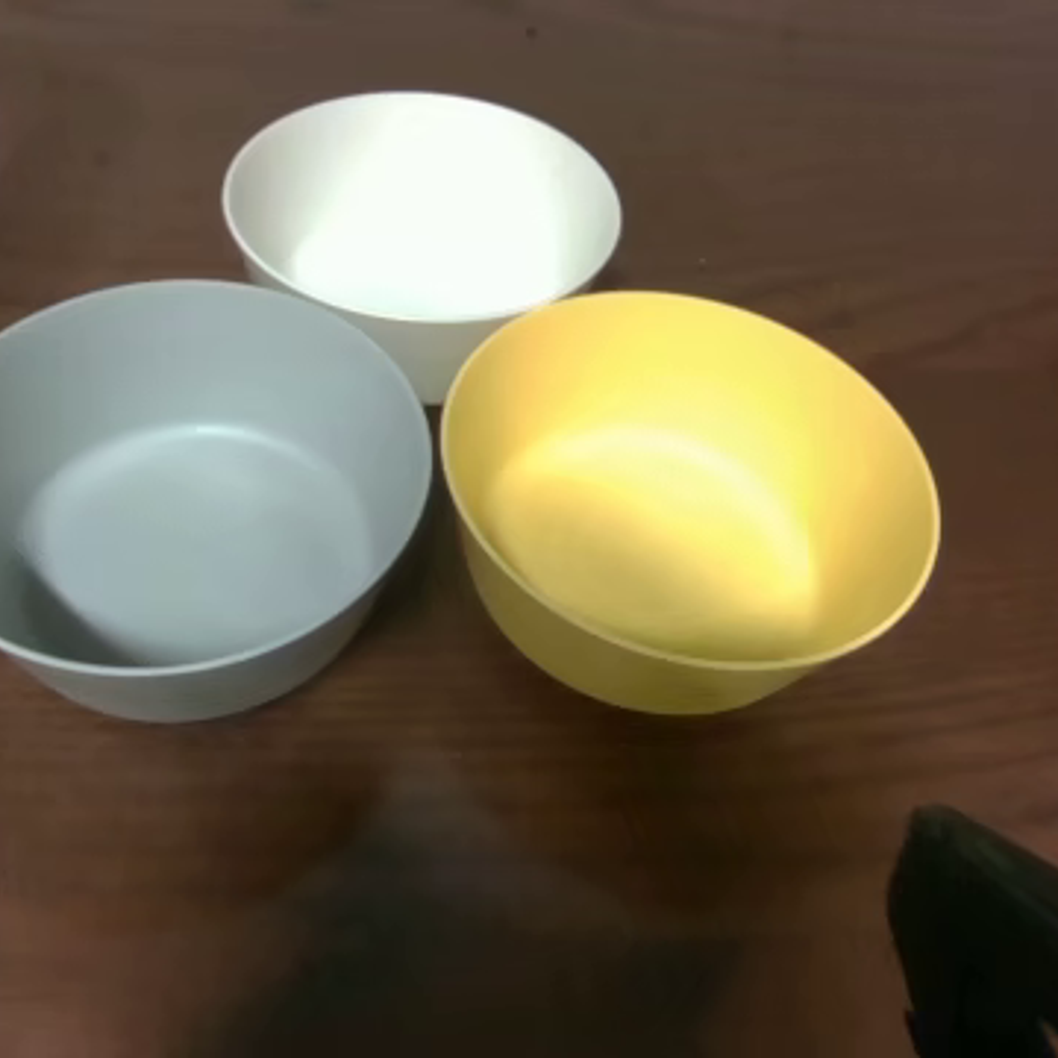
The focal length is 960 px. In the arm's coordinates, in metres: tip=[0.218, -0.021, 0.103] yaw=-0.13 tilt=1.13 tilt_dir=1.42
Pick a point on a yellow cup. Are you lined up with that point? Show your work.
Yellow cup: pixel (689, 474)
Spot straight below the gripper: below the picture
Gap right in the picture ≈ 0.082 m
Gap up in the picture ≈ 0.163 m
Picture right, in the arm's axes = (cos(yaw), sin(yaw)) = (cos(-0.13), sin(-0.13)) = (0.992, -0.130)
Picture up, in the arm's axes = (-sin(yaw), cos(yaw)) = (0.130, 0.992)
Move = gap right × picture right + gap up × picture up = 0.082 × (0.992, -0.130) + 0.163 × (0.130, 0.992) = (0.103, 0.151) m
New position = tip + move = (0.218, -0.021) + (0.103, 0.151) = (0.321, 0.130) m
Length of the move = √(0.103² + 0.151²) = 0.183 m
Lined up (within 0.02 m)? 0.183 ≥ 0.02, so no
